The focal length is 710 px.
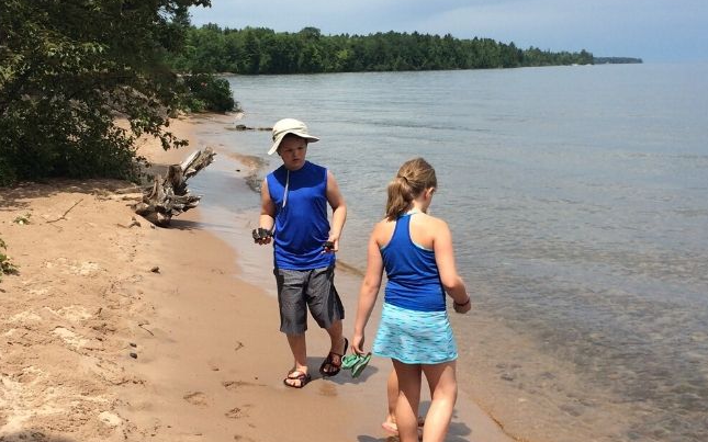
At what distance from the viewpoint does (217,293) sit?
7.64 metres

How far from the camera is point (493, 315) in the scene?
8.18 meters

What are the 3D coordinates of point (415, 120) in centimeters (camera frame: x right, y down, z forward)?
(359, -587, 4119)

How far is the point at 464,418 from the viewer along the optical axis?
213 inches

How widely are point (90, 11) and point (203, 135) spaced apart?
2063cm

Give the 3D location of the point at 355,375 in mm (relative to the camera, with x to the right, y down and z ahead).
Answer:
(8, 945, 4311)

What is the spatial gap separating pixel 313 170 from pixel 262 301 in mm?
2903

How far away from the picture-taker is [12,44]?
418 inches

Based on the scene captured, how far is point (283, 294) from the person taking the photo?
5.34 metres

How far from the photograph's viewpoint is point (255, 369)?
226 inches

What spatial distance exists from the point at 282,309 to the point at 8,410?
199 cm

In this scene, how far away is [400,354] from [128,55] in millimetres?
9915

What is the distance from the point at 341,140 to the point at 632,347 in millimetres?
23888

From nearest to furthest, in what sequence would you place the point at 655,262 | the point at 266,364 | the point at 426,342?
1. the point at 426,342
2. the point at 266,364
3. the point at 655,262

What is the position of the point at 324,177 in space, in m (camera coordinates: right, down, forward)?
(-0.22, -0.32, 5.23)

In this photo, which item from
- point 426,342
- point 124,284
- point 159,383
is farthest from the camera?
point 124,284

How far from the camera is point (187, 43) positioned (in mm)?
16840

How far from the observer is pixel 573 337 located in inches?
294

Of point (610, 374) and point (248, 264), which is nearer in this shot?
point (610, 374)

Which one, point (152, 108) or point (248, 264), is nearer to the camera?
point (248, 264)

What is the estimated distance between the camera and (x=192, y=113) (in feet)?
139

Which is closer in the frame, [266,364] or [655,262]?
[266,364]

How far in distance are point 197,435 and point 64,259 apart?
12.2 feet
